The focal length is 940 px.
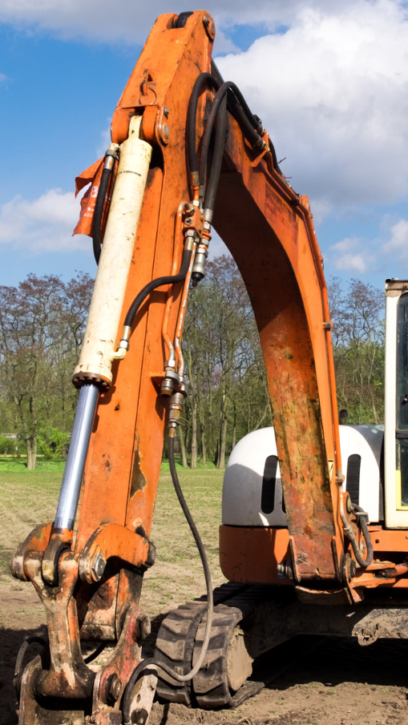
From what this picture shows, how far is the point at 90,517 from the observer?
11.1 feet

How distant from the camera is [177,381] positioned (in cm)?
367

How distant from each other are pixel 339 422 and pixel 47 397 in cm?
3526

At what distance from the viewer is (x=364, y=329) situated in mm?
37655

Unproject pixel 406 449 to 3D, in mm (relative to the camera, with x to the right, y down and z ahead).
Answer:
(1415, 608, 6503)

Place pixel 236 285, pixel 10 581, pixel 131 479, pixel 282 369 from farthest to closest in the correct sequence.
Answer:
pixel 236 285, pixel 10 581, pixel 282 369, pixel 131 479

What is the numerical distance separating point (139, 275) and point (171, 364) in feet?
1.23

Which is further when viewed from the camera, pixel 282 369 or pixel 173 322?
pixel 282 369

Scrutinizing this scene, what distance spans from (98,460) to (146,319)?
590mm

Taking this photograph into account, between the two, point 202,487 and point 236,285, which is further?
point 236,285

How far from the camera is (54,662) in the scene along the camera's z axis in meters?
3.15

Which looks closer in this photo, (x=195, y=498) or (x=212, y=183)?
(x=212, y=183)

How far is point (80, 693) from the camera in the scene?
3154 mm

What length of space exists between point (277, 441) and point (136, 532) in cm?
217

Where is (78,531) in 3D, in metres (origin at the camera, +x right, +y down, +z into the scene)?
(-0.42, 0.58, 3.28)

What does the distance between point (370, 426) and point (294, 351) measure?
94.3 inches

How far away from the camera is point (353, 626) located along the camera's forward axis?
653 centimetres

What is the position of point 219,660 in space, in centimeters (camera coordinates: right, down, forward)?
(10, 192, 610)

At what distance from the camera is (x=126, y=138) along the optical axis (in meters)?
3.73

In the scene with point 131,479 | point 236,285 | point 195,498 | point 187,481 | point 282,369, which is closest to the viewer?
point 131,479

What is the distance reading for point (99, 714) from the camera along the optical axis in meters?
3.18

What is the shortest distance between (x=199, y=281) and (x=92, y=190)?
0.60 meters

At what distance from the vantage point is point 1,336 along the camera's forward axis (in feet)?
139
